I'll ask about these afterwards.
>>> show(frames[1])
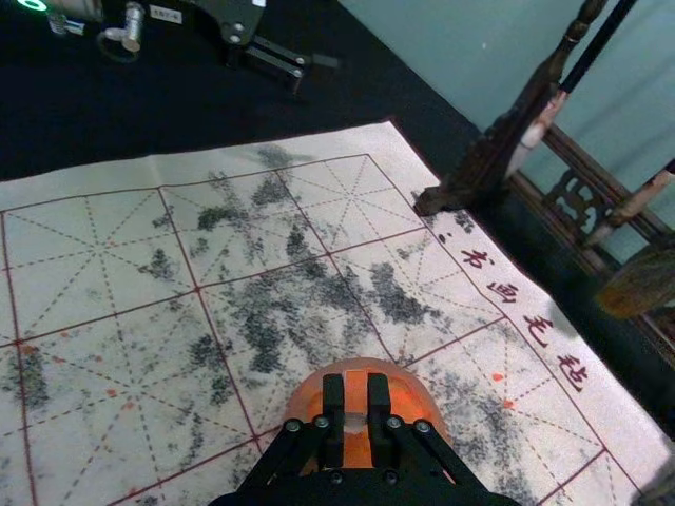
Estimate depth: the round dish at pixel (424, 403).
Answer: 232 millimetres
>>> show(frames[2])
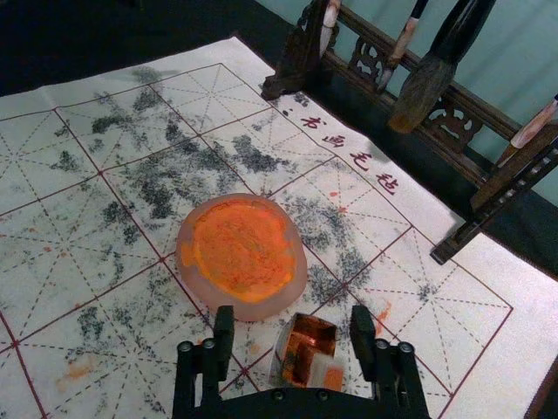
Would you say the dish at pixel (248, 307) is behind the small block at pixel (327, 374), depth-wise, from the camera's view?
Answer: yep
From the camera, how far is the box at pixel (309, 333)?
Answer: 205 millimetres
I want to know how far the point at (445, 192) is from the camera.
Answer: 344 millimetres
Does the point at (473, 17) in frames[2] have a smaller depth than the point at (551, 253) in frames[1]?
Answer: yep
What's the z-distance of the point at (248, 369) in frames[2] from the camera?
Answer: 218 millimetres
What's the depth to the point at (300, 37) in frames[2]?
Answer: 356 millimetres
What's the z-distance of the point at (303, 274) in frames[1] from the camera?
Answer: 295 millimetres
